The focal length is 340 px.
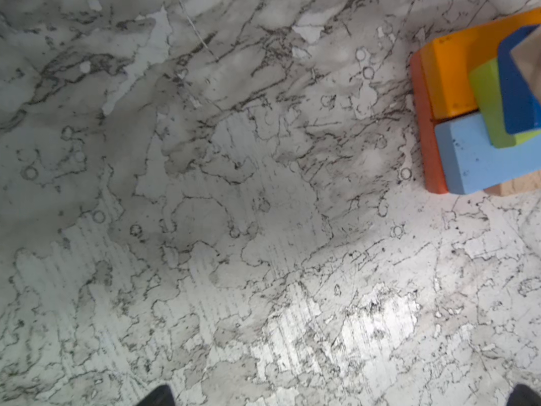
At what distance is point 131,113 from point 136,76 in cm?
1.4

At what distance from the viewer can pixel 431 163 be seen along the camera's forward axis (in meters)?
0.144

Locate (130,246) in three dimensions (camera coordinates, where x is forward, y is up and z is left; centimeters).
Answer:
(16.7, -1.9, 6.0)

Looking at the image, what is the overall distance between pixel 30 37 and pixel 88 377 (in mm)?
139

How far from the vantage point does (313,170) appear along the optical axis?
158 mm

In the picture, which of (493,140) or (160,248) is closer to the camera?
(493,140)

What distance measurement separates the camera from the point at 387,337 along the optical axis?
16.3 cm

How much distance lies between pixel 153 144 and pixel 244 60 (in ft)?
0.173

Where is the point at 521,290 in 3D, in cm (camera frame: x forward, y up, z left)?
(15.6, -4.4, -13.3)

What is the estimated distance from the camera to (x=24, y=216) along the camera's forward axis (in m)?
0.169

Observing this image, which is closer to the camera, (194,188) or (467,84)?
(467,84)

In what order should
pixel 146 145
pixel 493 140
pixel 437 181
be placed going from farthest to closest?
pixel 146 145 → pixel 437 181 → pixel 493 140

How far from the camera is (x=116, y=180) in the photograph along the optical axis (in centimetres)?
16.5

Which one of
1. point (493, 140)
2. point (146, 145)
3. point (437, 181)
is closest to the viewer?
point (493, 140)

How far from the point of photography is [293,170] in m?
0.159

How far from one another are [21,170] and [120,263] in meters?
0.053

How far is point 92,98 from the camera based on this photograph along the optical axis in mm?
162

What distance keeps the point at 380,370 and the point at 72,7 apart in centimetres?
20.6

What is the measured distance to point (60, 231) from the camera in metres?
0.169

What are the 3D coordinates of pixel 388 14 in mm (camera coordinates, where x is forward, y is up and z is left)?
(149, 80, -55)

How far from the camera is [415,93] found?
0.148 m

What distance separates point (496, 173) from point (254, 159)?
10.4 centimetres
